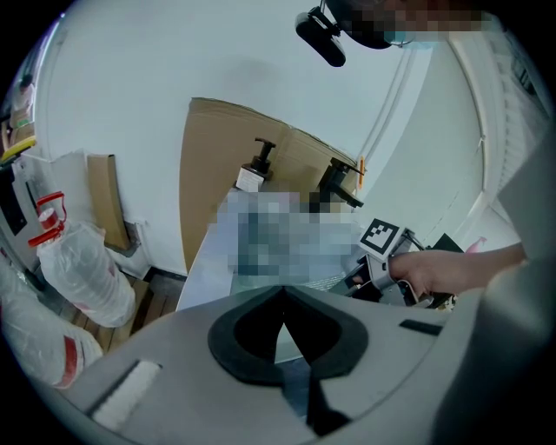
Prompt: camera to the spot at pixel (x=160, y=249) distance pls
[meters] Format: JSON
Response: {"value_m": 0.58}

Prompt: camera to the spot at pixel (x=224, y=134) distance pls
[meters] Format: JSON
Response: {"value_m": 0.32}

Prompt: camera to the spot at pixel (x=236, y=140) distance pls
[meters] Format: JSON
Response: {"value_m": 0.34}

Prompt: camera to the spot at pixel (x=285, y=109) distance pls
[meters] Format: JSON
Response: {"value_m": 0.31}

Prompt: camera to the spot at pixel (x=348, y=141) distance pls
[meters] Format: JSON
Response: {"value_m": 0.38}

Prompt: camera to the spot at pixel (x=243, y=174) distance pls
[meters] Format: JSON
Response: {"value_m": 0.30}

